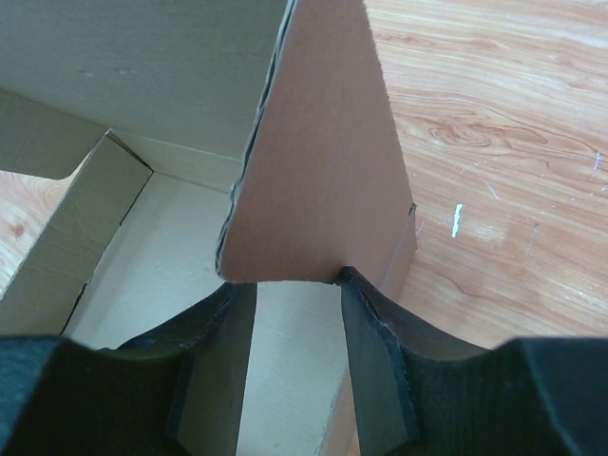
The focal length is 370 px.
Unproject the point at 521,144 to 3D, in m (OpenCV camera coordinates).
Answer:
(0.163, -0.060, 0.272)

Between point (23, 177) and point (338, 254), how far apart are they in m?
0.420

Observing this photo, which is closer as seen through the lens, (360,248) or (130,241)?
(360,248)

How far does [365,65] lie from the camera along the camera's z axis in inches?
4.29

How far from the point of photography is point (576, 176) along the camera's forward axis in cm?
25.4

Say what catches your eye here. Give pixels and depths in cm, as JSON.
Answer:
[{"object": "box floor", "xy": [153, 275], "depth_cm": 30.8}]

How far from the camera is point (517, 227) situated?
253mm

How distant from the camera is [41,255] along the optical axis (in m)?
0.285

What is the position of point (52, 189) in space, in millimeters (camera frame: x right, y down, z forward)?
(-262, -38, 385)

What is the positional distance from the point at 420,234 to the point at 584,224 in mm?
105

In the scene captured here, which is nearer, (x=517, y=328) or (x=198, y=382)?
(x=198, y=382)

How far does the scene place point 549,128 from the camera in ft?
0.889

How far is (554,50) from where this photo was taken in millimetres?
292

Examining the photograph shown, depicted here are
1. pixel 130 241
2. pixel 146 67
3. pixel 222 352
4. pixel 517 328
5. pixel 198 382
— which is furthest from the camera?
pixel 130 241

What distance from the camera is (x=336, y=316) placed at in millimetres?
263

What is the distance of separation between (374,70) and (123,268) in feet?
0.922

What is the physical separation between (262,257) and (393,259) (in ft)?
0.422

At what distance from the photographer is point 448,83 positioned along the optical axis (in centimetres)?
30.7
